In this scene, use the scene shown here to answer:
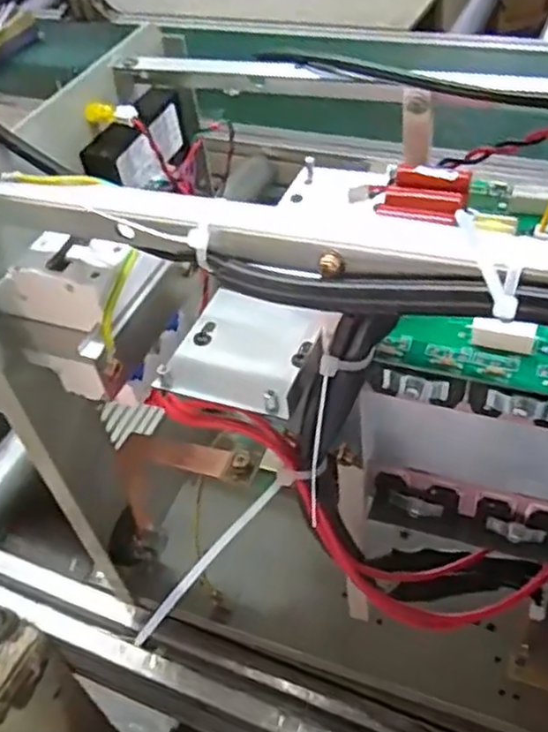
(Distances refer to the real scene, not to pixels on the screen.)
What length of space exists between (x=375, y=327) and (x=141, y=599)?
0.297 metres

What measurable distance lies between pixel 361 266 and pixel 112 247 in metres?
0.118

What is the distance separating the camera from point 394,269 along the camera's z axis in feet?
0.751

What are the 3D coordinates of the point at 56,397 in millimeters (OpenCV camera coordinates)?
(-115, 17, 371)

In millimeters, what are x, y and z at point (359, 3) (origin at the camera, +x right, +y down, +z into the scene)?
(156, -653, 1262)

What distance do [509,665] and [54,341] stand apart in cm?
31.6

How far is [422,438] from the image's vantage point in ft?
1.626

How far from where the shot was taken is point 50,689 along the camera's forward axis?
49.8 centimetres

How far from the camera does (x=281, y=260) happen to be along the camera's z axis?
0.794 feet

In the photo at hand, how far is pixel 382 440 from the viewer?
50.6 cm

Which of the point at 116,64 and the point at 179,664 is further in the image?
the point at 179,664

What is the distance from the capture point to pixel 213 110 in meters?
1.005

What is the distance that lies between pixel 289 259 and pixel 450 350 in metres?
0.069

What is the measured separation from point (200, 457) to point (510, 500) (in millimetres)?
161

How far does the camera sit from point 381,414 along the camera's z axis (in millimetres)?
502

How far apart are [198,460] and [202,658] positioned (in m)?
0.162

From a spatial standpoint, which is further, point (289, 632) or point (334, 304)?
point (289, 632)

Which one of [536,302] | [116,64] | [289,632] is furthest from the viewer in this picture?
[289,632]

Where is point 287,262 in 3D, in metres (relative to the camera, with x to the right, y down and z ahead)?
(0.005, -0.036, 0.242)

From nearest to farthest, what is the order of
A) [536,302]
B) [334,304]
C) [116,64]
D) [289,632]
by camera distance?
1. [536,302]
2. [334,304]
3. [116,64]
4. [289,632]

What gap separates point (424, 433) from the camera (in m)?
0.495

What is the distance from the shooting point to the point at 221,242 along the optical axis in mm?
247

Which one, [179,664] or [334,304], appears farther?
[179,664]
